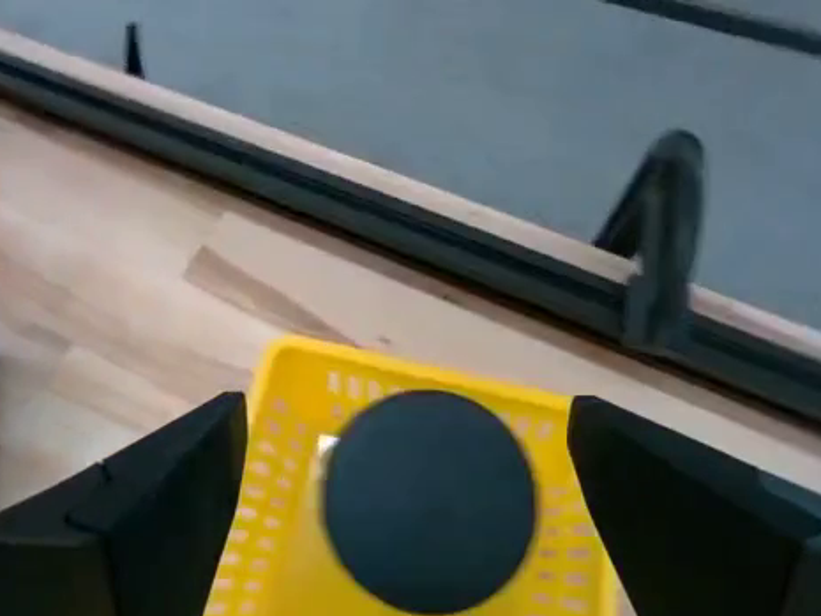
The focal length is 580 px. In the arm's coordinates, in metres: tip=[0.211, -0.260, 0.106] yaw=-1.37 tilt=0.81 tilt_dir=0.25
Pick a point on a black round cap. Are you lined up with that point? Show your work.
Black round cap: pixel (428, 482)
Where the gripper would land if it went straight down: (409, 440)
Gap right in the picture ≈ 0.004 m
Gap up in the picture ≈ -0.009 m
Picture right, in the arm's axes = (cos(yaw), sin(yaw)) = (cos(-1.37), sin(-1.37)) = (0.199, -0.980)
Picture up, in the arm's axes = (-sin(yaw), cos(yaw)) = (0.980, 0.199)
Move = gap right · picture right + gap up · picture up = 0.004 · (0.199, -0.980) + (-0.009) · (0.980, 0.199) = (-0.008, -0.006) m
New position = tip + move = (0.211, -0.260) + (-0.008, -0.006) = (0.203, -0.266) m
Distance to move = √((-0.008)² + (-0.006)²) = 0.010 m
Lined up (within 0.02 m)? 0.010 < 0.02, so yes
